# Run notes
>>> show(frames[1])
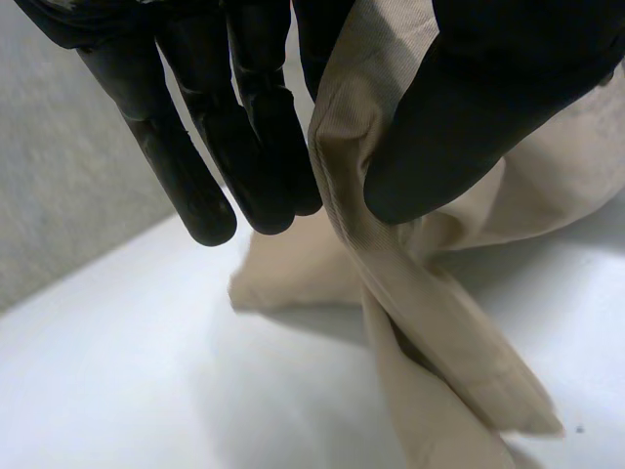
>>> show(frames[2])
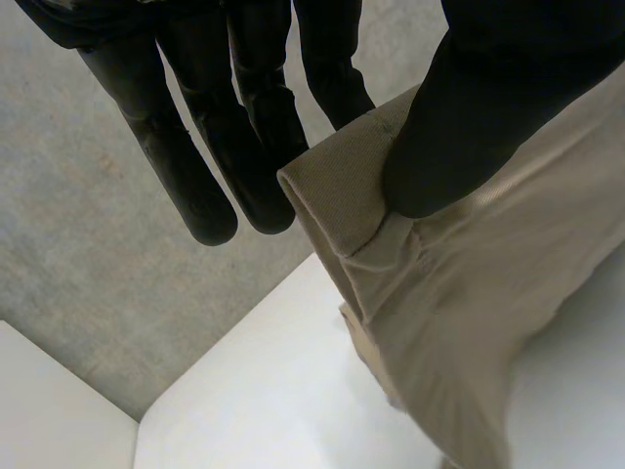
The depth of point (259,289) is 0.842 meters.
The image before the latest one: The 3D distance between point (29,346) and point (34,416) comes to 0.131 meters.
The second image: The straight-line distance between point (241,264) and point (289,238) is 0.118 meters.
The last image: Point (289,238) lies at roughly 0.851 meters from the camera.
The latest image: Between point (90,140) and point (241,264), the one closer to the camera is point (90,140).
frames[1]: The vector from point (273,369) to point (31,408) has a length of 0.298 meters.
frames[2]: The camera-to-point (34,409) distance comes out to 0.574 meters.
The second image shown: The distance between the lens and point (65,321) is 0.716 meters.
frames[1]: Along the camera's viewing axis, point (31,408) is 0.457 meters out.
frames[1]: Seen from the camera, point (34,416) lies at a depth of 0.449 meters.
